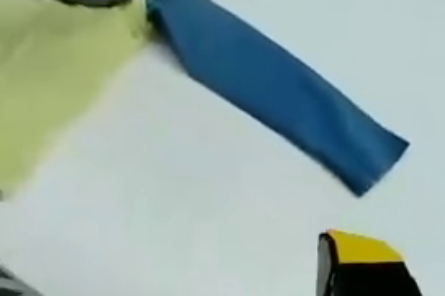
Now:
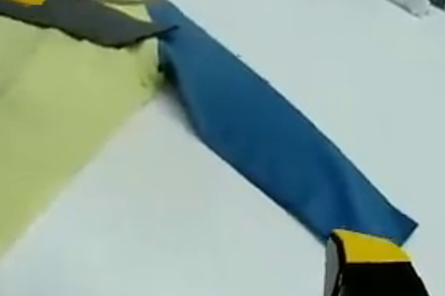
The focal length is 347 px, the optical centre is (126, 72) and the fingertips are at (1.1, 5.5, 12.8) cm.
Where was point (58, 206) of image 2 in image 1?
[64, 146]
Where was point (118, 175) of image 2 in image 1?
[117, 113]
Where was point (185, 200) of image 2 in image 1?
[181, 129]
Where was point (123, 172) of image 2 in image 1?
[122, 110]
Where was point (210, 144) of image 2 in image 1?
[201, 81]
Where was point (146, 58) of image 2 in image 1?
[135, 12]
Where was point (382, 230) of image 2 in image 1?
[372, 148]
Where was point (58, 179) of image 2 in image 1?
[62, 123]
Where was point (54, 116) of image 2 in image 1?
[55, 70]
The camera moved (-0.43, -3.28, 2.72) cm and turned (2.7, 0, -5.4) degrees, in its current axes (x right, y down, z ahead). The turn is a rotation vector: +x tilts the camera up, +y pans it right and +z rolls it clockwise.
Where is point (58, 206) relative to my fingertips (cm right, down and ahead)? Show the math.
Same point in image 1: (64, 146)
Lens distortion: too large to triangulate
Depth by eye ≈ 23.2 cm
Right of the camera ≈ -4.9 cm
Down from the camera ≈ 9.6 cm
From the fingertips = (right, down, depth) - fingertips = (-4.9, 9.6, 23.2) - (1.1, 5.5, 12.8) = (-6.0, 4.1, 10.4) cm
Would the fingertips close on that exact spot? no
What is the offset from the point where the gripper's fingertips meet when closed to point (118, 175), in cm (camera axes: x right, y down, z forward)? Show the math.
Same point in image 1: (117, 113)
Lens distortion: too large to triangulate
Depth by eye ≈ 26.0 cm
Right of the camera ≈ -0.6 cm
Down from the camera ≈ 8.0 cm
From the fingertips = (right, down, depth) - fingertips = (-0.6, 8.0, 26.0) - (1.1, 5.5, 12.8) = (-1.7, 2.5, 13.2) cm
Would the fingertips close on that exact spot? no
